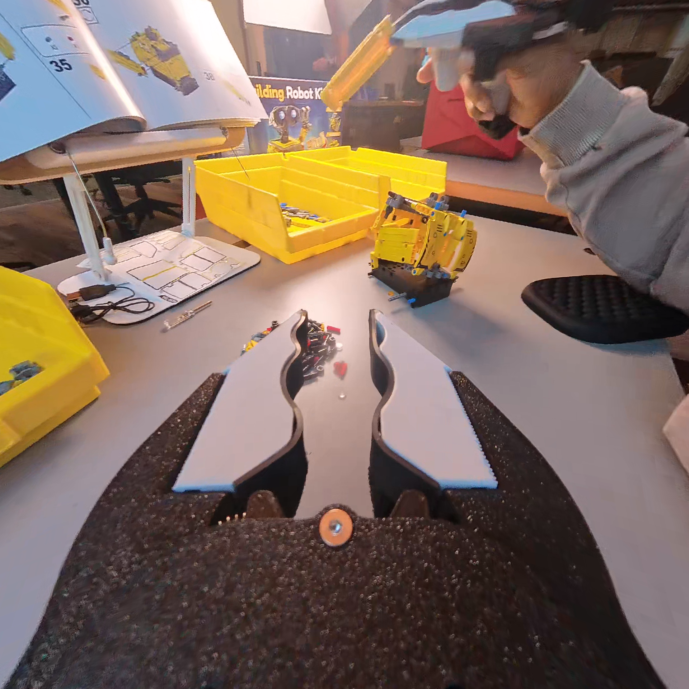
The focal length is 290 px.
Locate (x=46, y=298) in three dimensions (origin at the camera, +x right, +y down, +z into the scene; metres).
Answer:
(-0.202, -0.031, 0.196)

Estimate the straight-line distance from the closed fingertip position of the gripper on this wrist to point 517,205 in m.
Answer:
0.661

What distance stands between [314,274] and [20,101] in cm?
30.2

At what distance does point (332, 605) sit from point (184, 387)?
261 millimetres

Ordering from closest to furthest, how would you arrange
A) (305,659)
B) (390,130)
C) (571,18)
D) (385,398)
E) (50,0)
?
1. (305,659)
2. (385,398)
3. (50,0)
4. (571,18)
5. (390,130)

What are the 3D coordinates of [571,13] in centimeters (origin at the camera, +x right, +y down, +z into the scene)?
(19.2, -28.1, 24.5)

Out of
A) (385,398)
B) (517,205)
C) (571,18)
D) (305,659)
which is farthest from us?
(517,205)

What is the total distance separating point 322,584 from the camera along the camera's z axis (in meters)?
0.045

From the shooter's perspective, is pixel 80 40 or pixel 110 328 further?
pixel 110 328

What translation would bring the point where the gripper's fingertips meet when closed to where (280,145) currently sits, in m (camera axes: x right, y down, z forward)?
(-0.140, -0.417, 0.476)

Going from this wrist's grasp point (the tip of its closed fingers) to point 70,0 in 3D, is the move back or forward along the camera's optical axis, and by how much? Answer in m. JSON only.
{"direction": "forward", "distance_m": 0.088}

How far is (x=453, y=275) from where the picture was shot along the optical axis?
0.374 meters

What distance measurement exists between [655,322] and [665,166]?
16.3 centimetres

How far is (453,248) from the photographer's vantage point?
35.2 centimetres

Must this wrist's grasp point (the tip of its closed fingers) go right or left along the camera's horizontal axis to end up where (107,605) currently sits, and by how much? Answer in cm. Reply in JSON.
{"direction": "left", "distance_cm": 3.7}

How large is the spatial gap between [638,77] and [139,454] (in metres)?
6.079

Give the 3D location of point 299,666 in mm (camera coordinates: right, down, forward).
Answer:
(-6, 42, 38)

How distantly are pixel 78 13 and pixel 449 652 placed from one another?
0.454 metres

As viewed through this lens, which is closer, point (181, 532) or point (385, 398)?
point (181, 532)

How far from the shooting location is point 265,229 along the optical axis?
439mm

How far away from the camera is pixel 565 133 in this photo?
0.992 ft

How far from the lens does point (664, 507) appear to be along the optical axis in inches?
7.78

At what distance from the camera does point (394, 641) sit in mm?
40

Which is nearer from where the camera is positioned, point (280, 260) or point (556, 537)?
point (556, 537)

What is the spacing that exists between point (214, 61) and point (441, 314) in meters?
0.408

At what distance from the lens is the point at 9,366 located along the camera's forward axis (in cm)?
26.5

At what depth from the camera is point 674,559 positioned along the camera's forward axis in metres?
0.175
